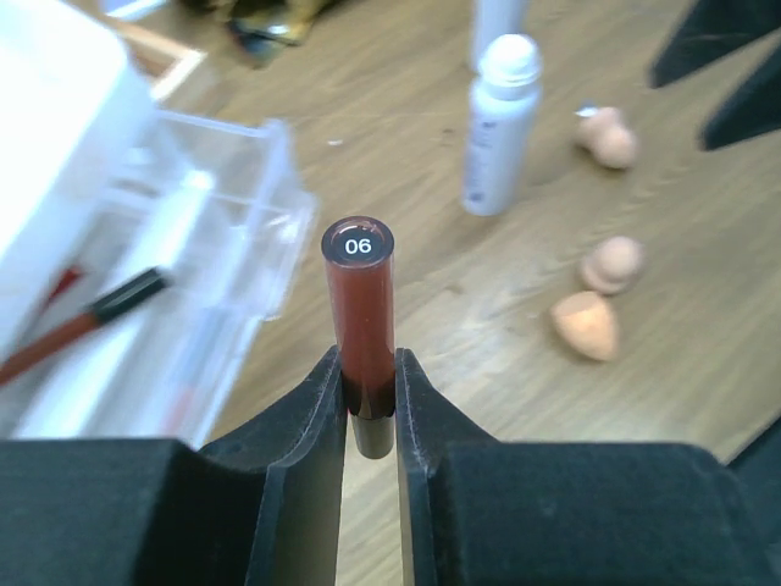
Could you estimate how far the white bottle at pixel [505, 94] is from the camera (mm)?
approximately 296 mm
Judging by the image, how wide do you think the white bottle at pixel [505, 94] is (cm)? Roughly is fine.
approximately 4 cm
